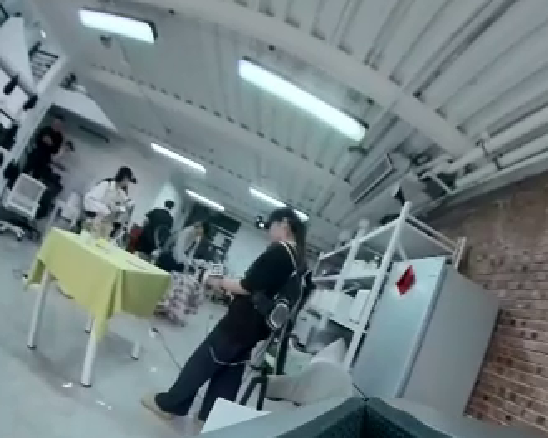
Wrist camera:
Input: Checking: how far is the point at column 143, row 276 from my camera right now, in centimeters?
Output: 168 centimeters, roughly.
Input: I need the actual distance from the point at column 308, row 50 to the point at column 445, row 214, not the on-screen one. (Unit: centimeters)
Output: I get 198 centimeters.
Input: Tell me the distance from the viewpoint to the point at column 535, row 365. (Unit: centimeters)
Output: The point at column 535, row 365 sits about 63 centimeters away.
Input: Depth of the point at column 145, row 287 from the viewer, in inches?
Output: I'd estimate 68 inches.
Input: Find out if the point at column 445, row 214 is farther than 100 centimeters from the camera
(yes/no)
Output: yes
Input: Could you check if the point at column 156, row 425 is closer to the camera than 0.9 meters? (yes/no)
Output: no
